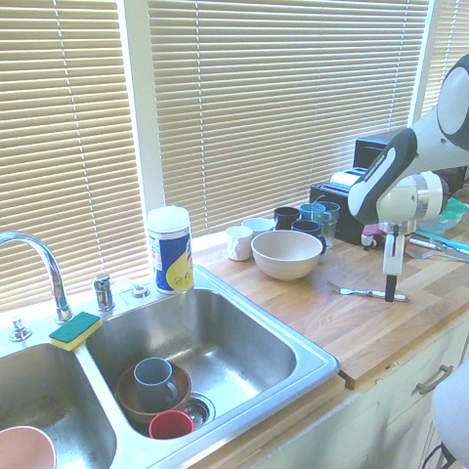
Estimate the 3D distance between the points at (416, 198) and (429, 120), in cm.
20.0
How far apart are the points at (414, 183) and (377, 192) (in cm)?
10.1
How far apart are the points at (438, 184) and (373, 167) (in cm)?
14.4
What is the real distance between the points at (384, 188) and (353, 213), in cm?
10.8
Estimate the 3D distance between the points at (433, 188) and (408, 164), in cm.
16.2
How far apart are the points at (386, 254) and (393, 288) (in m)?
0.112
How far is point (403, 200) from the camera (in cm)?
73.1
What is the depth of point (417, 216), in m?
0.744
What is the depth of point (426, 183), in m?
0.728
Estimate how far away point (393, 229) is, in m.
0.842
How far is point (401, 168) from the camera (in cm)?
62.0
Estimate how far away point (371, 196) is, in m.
0.709
